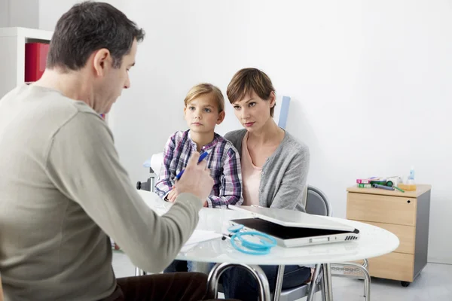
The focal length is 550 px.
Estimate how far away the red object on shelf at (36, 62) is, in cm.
355.3
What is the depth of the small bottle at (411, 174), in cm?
379.1
